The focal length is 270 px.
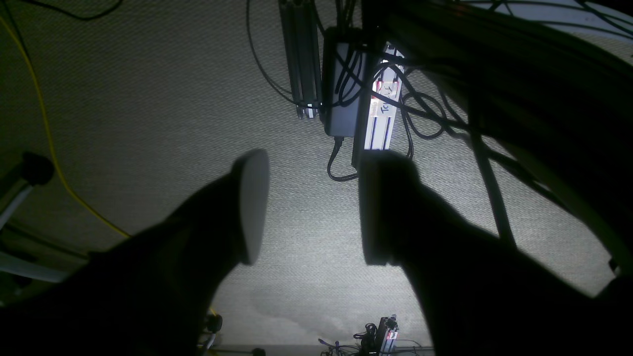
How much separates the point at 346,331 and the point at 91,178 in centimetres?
118.7

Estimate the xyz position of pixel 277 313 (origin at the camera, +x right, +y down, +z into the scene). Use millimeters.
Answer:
(-198, 589, 1189)

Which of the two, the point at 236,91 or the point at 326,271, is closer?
the point at 236,91

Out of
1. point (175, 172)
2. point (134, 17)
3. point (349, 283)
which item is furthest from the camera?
point (349, 283)

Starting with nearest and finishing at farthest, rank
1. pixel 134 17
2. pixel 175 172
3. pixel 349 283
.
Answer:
pixel 134 17
pixel 175 172
pixel 349 283

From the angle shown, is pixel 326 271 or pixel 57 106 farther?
pixel 326 271

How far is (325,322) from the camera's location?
4.033ft

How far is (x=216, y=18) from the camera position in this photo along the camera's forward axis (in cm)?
53.4

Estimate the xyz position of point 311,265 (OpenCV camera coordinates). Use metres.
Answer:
(-0.037, 0.313, 0.990)

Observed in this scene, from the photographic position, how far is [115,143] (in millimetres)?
702

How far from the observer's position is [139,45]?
1.851 feet

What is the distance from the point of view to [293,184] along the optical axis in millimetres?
772

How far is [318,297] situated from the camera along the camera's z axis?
3.655 ft

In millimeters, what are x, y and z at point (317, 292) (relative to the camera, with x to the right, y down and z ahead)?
(-17, 457, 1095)

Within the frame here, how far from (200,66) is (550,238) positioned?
114.9cm

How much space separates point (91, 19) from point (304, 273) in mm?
921

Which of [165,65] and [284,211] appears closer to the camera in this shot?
[165,65]

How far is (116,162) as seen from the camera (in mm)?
738

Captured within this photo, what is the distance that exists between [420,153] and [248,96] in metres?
0.45

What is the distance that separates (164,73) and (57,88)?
0.893 ft

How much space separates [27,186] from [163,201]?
0.38 m

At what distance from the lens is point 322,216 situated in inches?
33.37

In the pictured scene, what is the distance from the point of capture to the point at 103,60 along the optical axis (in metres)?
0.58
